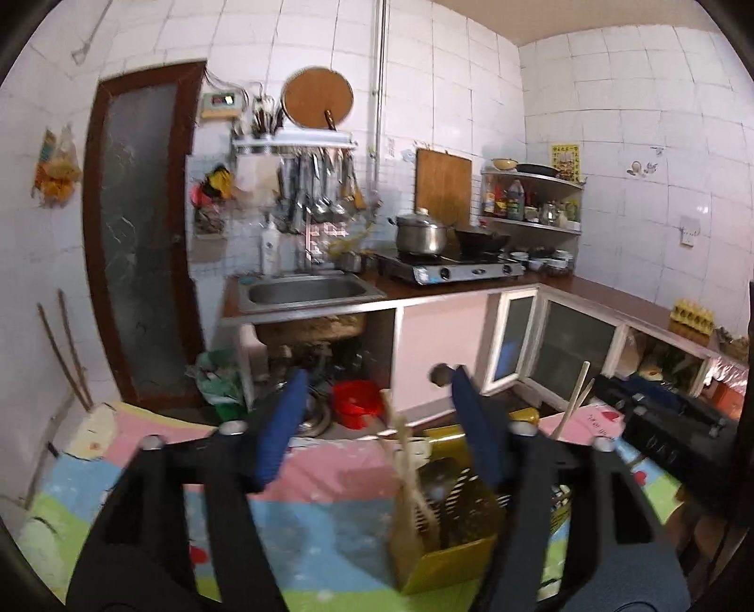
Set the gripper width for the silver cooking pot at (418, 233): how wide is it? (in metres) approx. 0.235 metres
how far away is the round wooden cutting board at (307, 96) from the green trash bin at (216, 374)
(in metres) approx. 1.402 metres
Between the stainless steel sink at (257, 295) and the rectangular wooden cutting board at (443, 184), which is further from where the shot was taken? the rectangular wooden cutting board
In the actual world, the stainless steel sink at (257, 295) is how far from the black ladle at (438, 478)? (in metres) approx. 0.991 metres
